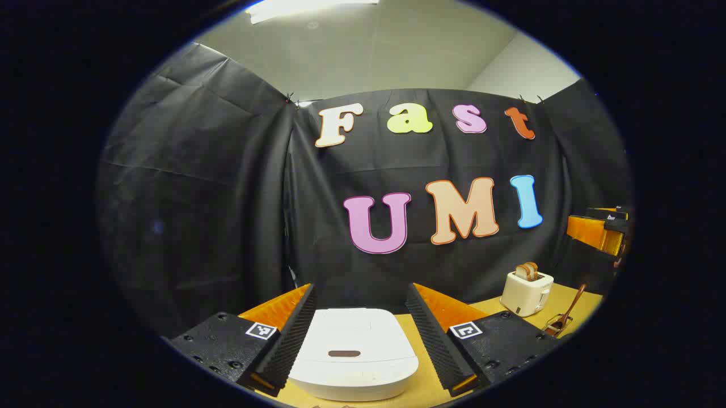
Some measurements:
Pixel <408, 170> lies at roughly 76.1 cm from the camera.
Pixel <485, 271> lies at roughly 62.3 cm from the camera.
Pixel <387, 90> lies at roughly 87.2 cm from the camera.
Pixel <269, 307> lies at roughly 10.0 cm from the camera.
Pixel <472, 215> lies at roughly 66.6 cm from the camera.
